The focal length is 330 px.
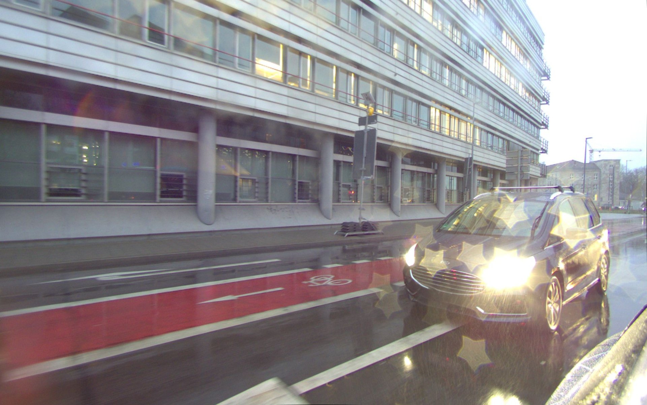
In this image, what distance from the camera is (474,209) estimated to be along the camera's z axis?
6.22 meters

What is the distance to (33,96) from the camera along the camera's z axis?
947 cm

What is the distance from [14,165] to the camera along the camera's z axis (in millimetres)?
9227

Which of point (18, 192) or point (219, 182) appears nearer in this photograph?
point (18, 192)

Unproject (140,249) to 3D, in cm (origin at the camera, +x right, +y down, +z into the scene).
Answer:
(-468, 127, 874)

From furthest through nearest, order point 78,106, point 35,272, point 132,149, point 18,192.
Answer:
point 132,149 > point 78,106 > point 18,192 > point 35,272

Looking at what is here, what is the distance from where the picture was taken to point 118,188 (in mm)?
10805

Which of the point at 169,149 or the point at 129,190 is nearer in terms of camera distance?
the point at 129,190

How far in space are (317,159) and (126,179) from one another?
27.8ft

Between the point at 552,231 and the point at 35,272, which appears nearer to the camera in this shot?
the point at 552,231

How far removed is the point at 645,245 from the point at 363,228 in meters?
10.1

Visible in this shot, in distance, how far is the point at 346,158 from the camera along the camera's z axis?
17559 mm

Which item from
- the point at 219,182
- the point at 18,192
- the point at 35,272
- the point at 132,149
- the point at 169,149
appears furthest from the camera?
the point at 219,182

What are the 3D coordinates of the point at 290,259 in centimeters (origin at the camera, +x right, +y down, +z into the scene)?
(-124, 255, 1468)

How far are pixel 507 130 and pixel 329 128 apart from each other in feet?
80.2

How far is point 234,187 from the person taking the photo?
13485 millimetres

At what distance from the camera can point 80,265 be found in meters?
7.33

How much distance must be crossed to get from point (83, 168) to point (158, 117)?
9.20ft

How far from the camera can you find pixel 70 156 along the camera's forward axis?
1009 cm

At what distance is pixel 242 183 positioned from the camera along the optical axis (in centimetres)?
1390

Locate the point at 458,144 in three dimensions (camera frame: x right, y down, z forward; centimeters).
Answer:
(1011, -378, 2435)

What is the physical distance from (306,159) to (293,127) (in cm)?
182

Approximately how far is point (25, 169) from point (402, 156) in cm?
1711
